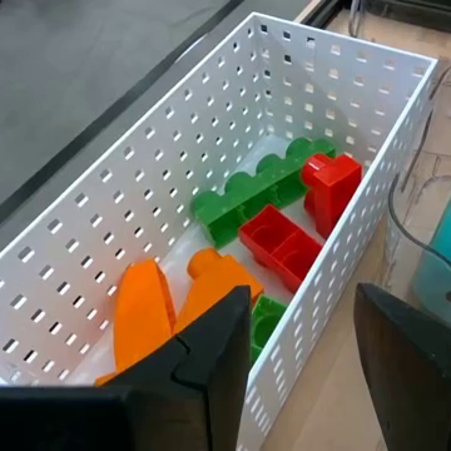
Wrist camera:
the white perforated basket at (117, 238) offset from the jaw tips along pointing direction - 151 mm
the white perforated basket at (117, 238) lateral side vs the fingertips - left
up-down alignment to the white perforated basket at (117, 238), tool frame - down by 41 mm
